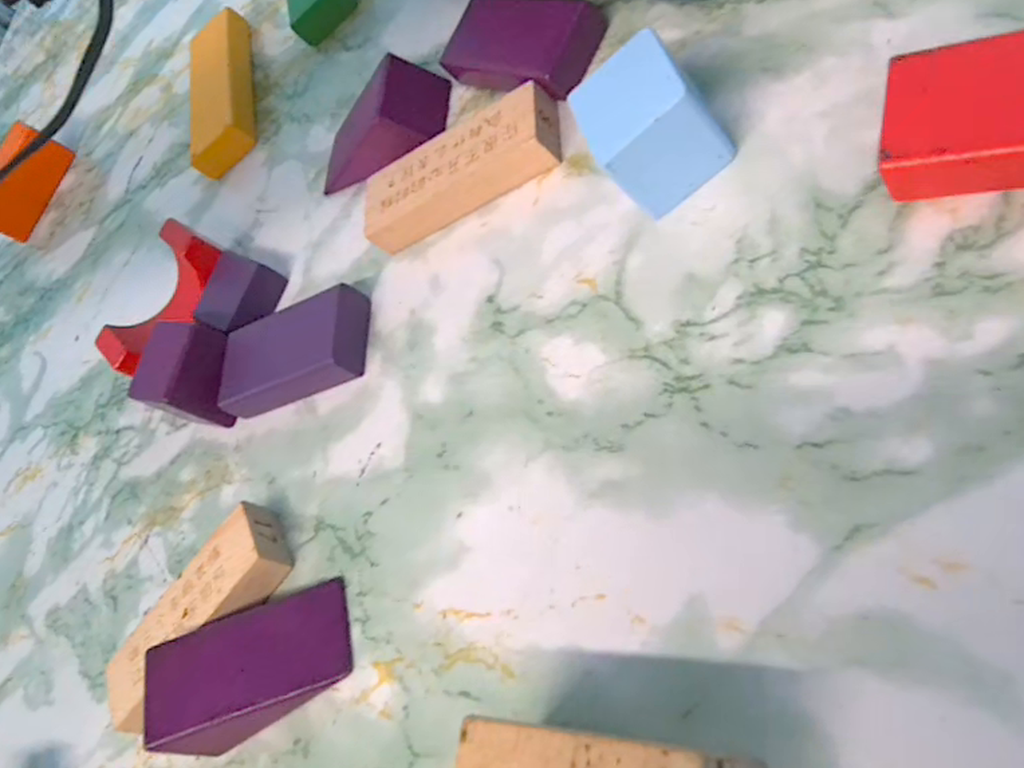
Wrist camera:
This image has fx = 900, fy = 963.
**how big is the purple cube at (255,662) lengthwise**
I'd say 2.5 inches.

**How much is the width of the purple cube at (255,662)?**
Somewhere near 1.3 inches.

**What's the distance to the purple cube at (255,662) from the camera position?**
It's about 10.3 inches away.

